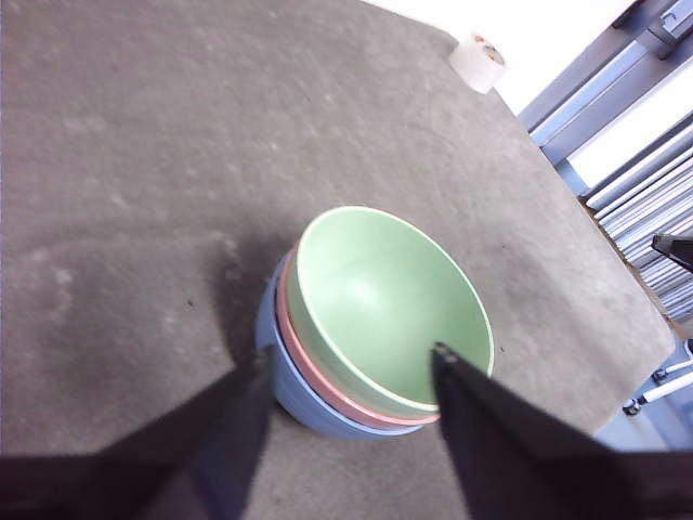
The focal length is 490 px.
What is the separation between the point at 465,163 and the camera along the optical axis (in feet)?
2.497

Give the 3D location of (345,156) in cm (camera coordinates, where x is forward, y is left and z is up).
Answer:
(57.9, 1.1, 12.3)

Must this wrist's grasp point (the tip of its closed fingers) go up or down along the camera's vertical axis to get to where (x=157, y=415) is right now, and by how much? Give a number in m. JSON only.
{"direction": "down", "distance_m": 0.065}

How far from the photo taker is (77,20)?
1.480 ft

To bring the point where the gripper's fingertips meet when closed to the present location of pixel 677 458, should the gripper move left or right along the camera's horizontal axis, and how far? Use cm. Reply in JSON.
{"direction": "right", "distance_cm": 3.7}

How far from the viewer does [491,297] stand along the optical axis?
58.6cm

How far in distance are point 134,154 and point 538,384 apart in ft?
1.521

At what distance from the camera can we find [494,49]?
989 mm

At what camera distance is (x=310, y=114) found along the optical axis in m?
0.587

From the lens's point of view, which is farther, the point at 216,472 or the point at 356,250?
the point at 356,250

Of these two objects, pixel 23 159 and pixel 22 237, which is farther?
pixel 23 159

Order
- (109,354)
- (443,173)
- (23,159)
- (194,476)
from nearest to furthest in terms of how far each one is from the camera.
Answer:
(194,476), (109,354), (23,159), (443,173)

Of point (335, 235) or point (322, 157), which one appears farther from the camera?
point (322, 157)

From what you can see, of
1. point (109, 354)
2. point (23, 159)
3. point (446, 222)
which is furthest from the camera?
point (446, 222)

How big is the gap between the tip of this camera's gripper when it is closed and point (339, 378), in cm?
13.6

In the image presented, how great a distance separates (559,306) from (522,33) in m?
0.783

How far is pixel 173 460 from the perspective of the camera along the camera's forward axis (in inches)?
3.01

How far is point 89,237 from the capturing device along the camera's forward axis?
0.336 m

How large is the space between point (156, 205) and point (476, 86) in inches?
30.66

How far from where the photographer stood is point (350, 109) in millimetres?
649

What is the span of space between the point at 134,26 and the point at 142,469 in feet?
1.757

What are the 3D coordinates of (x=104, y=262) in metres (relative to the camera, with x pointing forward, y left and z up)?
(0.331, 0.168, -0.001)

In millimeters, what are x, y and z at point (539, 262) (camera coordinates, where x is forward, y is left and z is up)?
(714, -268, -3)

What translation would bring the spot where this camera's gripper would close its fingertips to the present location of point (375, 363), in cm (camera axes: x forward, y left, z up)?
(25.6, -1.6, -5.4)

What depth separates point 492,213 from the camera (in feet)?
2.346

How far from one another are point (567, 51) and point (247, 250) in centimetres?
119.7
